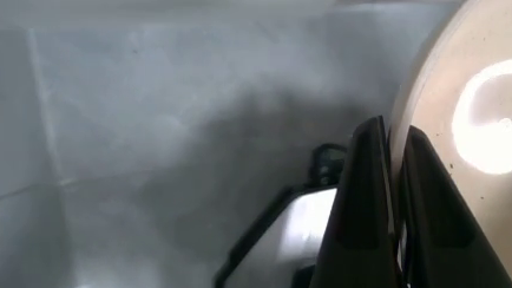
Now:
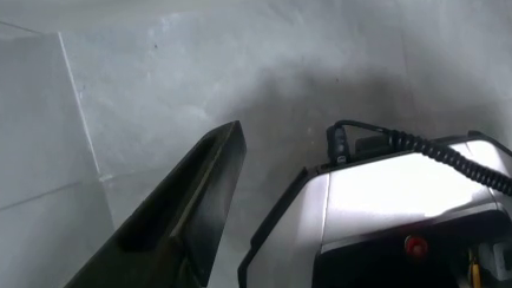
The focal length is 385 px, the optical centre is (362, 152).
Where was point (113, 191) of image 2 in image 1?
[73, 197]
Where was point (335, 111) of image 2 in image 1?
[309, 131]
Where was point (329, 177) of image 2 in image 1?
[313, 197]
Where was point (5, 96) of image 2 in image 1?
out of view
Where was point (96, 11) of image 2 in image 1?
[87, 14]
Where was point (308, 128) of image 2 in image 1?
[283, 144]
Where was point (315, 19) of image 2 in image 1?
[299, 41]
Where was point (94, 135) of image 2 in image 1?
[58, 136]
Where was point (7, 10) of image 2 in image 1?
out of view
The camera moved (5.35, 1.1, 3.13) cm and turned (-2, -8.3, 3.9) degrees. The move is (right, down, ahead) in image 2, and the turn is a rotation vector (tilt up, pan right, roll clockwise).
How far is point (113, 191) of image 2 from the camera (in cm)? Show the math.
Match in image 1: (73, 197)
Lens distortion: too large to triangulate
Depth ≈ 64.8 cm
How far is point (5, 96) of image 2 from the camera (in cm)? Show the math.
Match in image 1: out of view, so can't triangulate
Depth ≈ 46.7 cm
